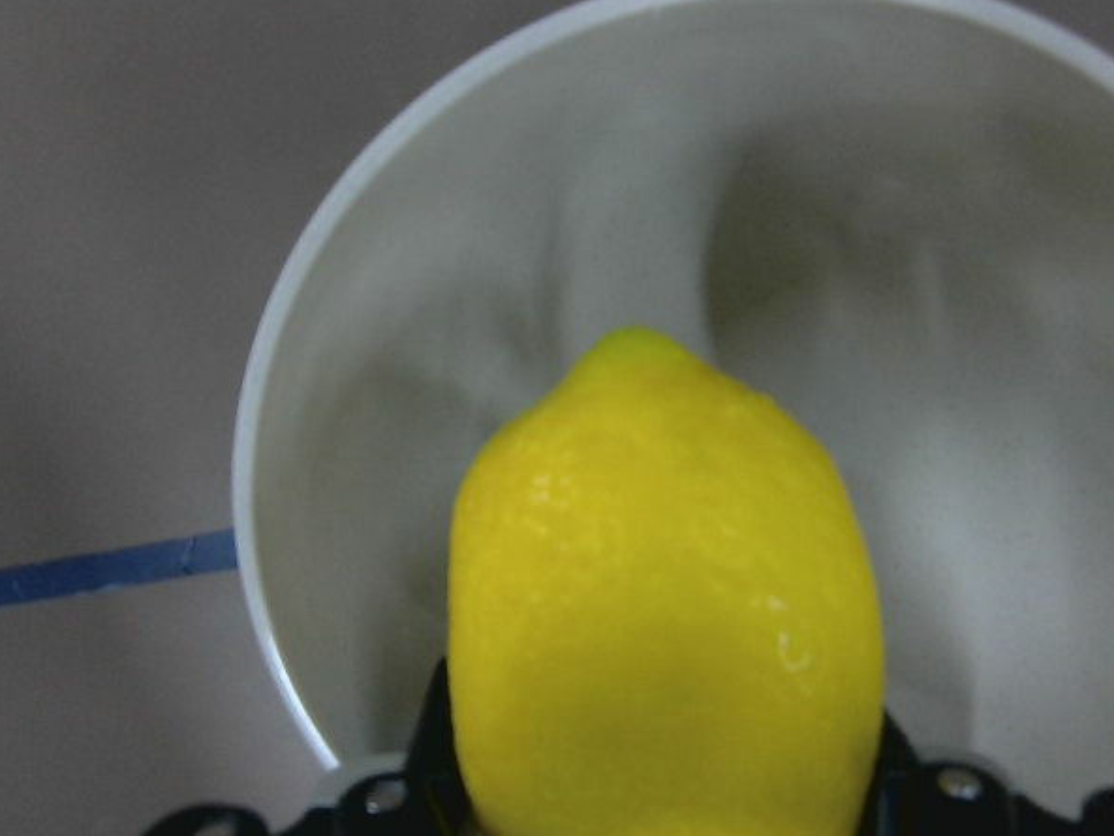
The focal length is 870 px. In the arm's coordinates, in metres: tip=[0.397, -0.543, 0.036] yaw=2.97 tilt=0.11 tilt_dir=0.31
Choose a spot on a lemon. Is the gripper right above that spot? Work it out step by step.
Lemon: at (669, 647)
Going straight down, the gripper lands at: (642, 699)
Offset right in the image ≈ 0.005 m
Offset up in the image ≈ 0.023 m
Image right, in the arm's axes = (cos(yaw), sin(yaw)) = (cos(2.97), sin(2.97)) = (-0.985, 0.171)
Image up, in the arm's axes = (-sin(yaw), cos(yaw)) = (-0.171, -0.985)
Move = offset right × image right + offset up × image up = 0.005 × (-0.985, 0.171) + 0.023 × (-0.171, -0.985) = (-0.009, -0.022) m
New position = tip + move = (0.397, -0.543) + (-0.009, -0.022) = (0.388, -0.565) m
Distance to move = √((-0.009)² + (-0.022)²) = 0.024 m
Lined up (within 0.02 m)? 0.024 ≥ 0.02, so no
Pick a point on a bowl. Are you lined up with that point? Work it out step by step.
Bowl: at (885, 192)
Going straight down, the gripper lands at: (642, 699)
Offset right in the image ≈ 0.052 m
Offset up in the image ≈ 0.091 m
Image right, in the arm's axes = (cos(yaw), sin(yaw)) = (cos(2.97), sin(2.97)) = (-0.985, 0.171)
Image up, in the arm's axes = (-sin(yaw), cos(yaw)) = (-0.171, -0.985)
Move = offset right × image right + offset up × image up = 0.052 × (-0.985, 0.171) + 0.091 × (-0.171, -0.985) = (-0.067, -0.081) m
New position = tip + move = (0.397, -0.543) + (-0.067, -0.081) = (0.330, -0.624) m
Distance to move = √((-0.067)² + (-0.081)²) = 0.105 m
Lined up (within 0.02 m)? 0.105 ≥ 0.02, so no
